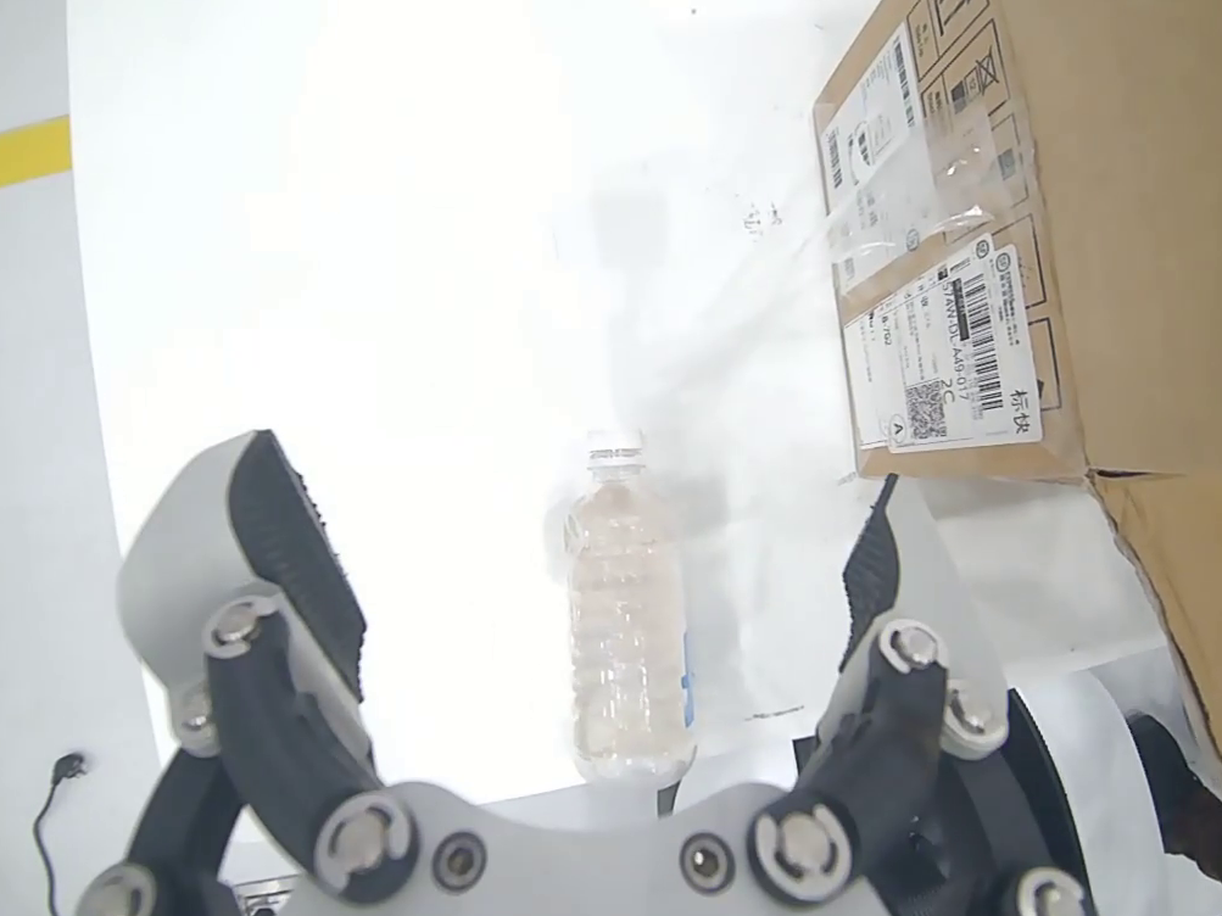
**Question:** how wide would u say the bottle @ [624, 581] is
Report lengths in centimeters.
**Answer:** 5.7cm

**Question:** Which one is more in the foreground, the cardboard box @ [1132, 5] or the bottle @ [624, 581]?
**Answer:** The cardboard box

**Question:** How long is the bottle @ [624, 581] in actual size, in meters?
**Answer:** 0.173m

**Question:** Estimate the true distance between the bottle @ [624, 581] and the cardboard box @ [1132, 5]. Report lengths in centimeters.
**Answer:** 27.0cm

